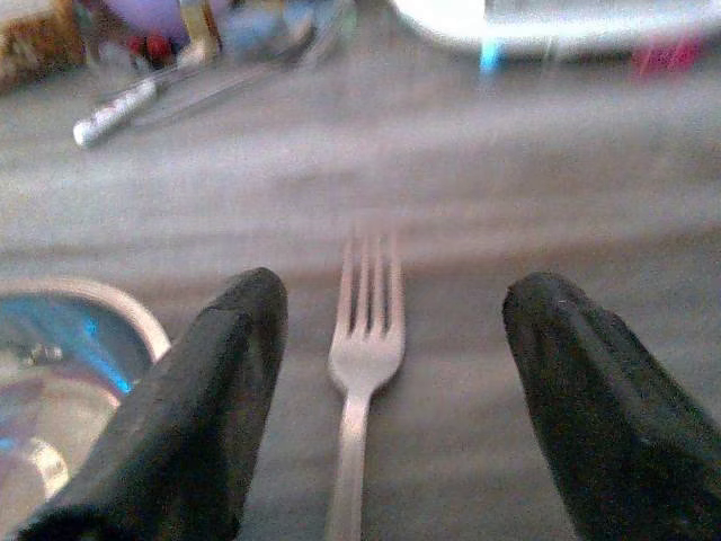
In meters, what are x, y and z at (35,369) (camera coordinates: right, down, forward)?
(-0.085, 0.028, 0.119)

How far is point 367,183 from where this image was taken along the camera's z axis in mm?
199

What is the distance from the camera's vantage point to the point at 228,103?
11.14 inches

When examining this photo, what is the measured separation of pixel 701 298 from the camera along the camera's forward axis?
132 mm

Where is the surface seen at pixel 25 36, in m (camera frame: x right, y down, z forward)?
(-0.267, -0.181, 0.364)

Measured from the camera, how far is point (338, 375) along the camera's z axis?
12.6cm

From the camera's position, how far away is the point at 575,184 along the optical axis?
182mm

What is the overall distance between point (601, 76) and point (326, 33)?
7.97 inches

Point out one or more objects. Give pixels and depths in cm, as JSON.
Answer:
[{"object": "fork", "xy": [363, 362], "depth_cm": 12.8}]

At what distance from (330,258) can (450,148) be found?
88 millimetres

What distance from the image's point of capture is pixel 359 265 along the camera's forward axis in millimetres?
159

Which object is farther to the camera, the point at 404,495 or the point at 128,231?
the point at 128,231

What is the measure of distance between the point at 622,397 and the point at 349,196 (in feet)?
0.476

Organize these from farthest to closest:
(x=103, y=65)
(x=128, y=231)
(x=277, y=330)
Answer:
(x=103, y=65) → (x=128, y=231) → (x=277, y=330)

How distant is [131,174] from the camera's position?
0.232 m

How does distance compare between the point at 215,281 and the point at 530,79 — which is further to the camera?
the point at 530,79

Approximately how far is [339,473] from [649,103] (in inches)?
8.86

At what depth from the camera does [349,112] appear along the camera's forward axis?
252mm
